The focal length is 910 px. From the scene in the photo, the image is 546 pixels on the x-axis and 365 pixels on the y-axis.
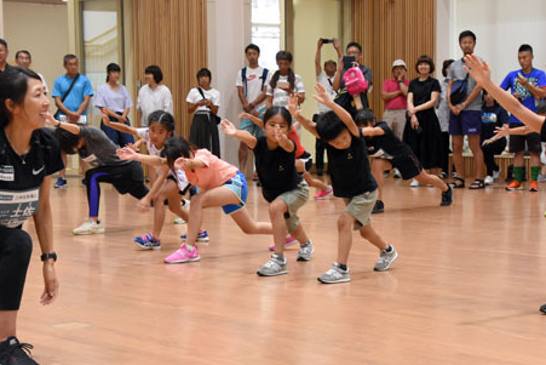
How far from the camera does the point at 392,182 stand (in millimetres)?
12477

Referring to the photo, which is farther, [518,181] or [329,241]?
[518,181]

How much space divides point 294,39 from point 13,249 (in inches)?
445

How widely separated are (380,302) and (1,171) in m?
2.38

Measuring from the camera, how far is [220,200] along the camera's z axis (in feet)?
21.6

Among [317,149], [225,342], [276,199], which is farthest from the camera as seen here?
[317,149]

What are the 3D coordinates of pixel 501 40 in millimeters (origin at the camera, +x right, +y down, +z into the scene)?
(3378, -2091, 13479)

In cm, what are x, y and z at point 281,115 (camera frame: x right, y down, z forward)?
(6, -44, 605)

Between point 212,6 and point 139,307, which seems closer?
point 139,307

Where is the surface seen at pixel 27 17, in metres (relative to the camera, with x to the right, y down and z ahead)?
(-4.93, -3.30, 18.35)

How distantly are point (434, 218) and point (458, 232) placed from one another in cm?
88

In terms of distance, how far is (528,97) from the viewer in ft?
35.9

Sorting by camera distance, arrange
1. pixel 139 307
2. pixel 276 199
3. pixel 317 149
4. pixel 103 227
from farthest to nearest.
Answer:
1. pixel 317 149
2. pixel 103 227
3. pixel 276 199
4. pixel 139 307

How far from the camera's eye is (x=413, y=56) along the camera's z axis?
14282 millimetres

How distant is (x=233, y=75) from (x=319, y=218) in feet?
16.5

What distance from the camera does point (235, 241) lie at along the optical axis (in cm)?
754

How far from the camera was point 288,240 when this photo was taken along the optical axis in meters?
7.06

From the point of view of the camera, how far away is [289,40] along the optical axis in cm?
1470

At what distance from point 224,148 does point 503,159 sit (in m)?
4.01

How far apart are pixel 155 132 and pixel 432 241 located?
2.38 meters

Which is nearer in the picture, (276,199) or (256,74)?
(276,199)

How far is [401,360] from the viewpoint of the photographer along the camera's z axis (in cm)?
404

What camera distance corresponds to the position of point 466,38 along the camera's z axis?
36.1 feet
